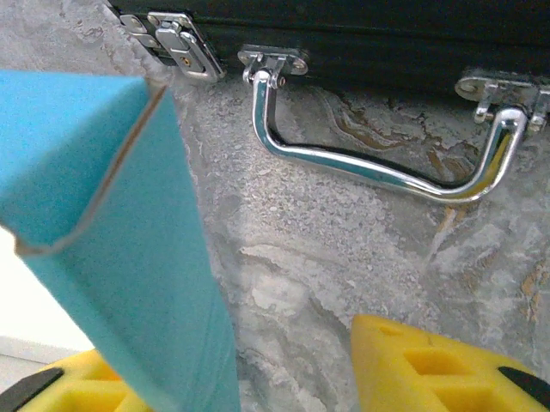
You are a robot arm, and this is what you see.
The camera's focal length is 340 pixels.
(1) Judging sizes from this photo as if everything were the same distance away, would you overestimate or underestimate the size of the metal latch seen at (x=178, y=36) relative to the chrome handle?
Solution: underestimate
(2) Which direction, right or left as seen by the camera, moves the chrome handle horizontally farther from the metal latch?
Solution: right
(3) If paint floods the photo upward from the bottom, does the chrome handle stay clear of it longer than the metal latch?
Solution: no
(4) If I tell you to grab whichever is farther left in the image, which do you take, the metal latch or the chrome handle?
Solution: the metal latch
